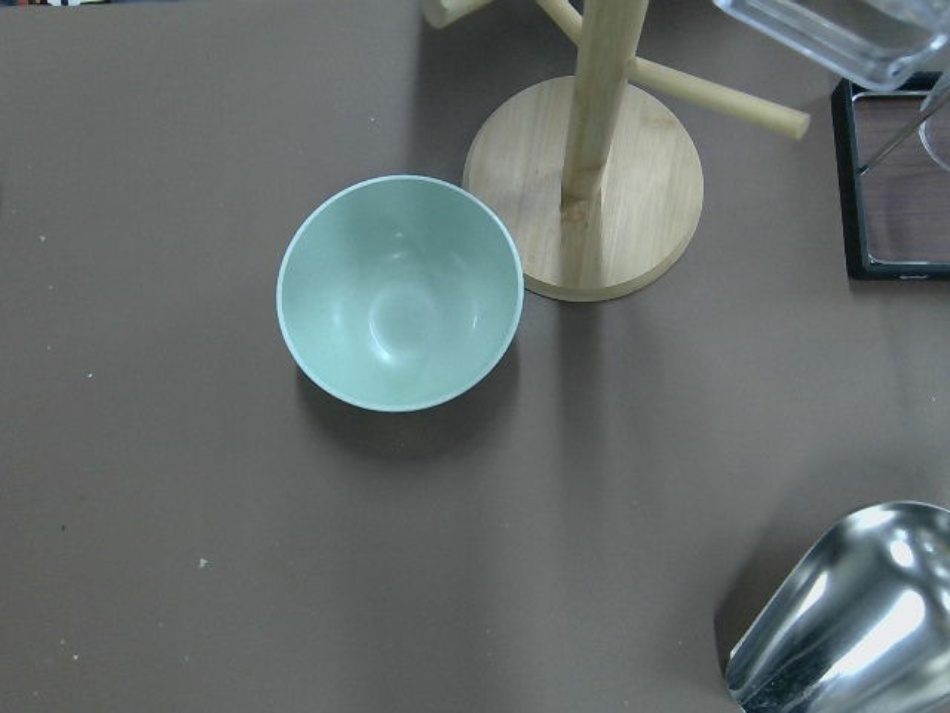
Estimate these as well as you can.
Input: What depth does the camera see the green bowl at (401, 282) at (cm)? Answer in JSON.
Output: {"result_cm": 42.3}
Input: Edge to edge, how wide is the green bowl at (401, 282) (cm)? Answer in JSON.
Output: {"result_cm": 13.5}
